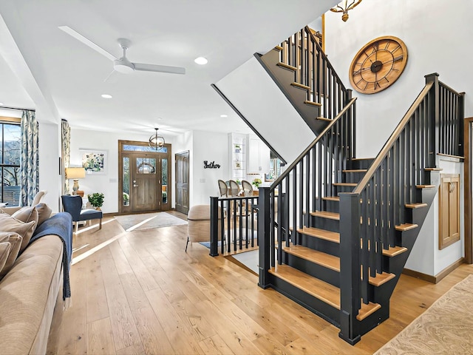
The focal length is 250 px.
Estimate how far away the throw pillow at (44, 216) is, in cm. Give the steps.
Edge pixels: (39, 203), (39, 225)
Physical size ≈ 21.3 cm
Size in the image = 225 − 203 = 22 px
Distance from the camera = focal length × physical size ÷ size in the image = 250 × 21.3 ÷ 22 = 242.0 cm
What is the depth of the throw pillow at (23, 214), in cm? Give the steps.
Edge pixels: (11, 215), (38, 218)
Physical size ≈ 21.6 cm
Size in the image = √((38 − 11)² + (218 − 215)²) = 27 px
Distance from the camera = focal length × physical size ÷ size in the image = 250 × 21.6 ÷ 27 = 200.0 cm
